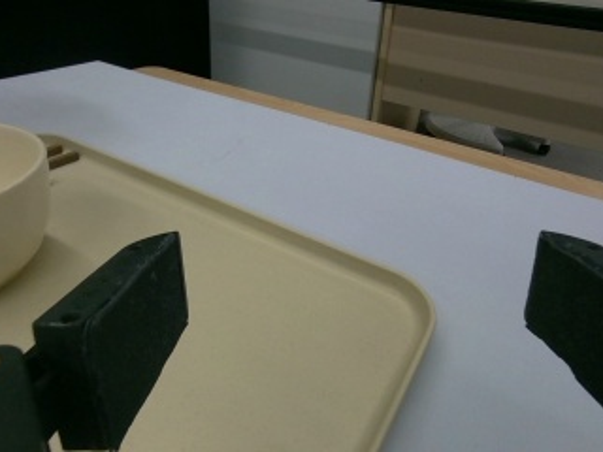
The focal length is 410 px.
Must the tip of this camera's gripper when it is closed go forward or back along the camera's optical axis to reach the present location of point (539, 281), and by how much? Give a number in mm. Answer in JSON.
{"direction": "back", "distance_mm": 20}

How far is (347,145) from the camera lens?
41.1 centimetres

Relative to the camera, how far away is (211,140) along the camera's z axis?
0.409 meters

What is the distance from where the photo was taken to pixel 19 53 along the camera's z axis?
106.1cm

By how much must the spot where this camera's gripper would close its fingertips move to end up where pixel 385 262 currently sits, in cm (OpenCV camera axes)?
(4.0, 1.7, 15.1)

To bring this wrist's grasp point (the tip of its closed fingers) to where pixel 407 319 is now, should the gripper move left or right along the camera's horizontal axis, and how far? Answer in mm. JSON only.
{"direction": "right", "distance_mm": 43}

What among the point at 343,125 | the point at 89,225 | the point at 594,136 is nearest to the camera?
the point at 89,225

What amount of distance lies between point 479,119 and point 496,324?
130.2 centimetres

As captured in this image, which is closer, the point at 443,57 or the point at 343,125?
the point at 343,125

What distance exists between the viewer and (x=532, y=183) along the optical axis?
363 millimetres

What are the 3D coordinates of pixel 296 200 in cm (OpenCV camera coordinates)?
(-0.3, -2.0, 32.2)

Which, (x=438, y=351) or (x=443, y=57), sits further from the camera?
(x=443, y=57)

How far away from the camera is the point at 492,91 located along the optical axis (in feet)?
4.210

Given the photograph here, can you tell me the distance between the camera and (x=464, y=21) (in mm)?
1220

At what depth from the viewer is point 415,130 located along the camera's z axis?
1.994 metres

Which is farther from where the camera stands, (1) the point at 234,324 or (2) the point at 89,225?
(2) the point at 89,225

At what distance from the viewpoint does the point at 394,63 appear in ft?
4.594

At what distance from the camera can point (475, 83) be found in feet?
4.263

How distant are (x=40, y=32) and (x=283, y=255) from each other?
1.179 meters

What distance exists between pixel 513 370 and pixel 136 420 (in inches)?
6.83

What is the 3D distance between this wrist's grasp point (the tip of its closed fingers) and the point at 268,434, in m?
0.099

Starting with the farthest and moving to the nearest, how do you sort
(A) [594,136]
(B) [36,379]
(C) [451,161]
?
(A) [594,136] → (C) [451,161] → (B) [36,379]

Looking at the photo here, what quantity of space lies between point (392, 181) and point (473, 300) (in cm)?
14.5

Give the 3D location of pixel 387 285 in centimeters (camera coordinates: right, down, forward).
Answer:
(5.0, 3.5, 23.7)

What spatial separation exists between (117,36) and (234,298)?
1.316 meters

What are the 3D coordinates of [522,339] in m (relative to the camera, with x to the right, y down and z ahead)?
(0.118, 0.061, 0.211)

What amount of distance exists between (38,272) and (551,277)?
0.257 m
